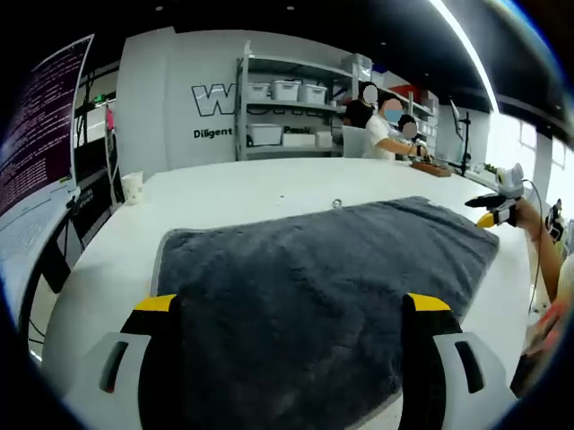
Work out how far the surface at (401,256) is from the camera's viewpoint. In cm, please. Digits only.
24.7

depth of the paper cup at pixel (133,187)
In cm, please. Digits only.
40.3

Is the white table at pixel (224,193) further away from the camera than the dark grey towel at pixel (314,269)? Reply YES or NO.
YES.

Give the depth of the surface at (175,113) relative to the camera. In cm, please. Digits only.
187.7

depth of the surface at (263,64)
In cm, please. Digits only.
177.3

is the surface at (380,159) further away than 200 cm from cam
Reply YES or NO.
NO.

The surface at (453,238) further away than the surface at (405,130)? Reply YES or NO.
NO.

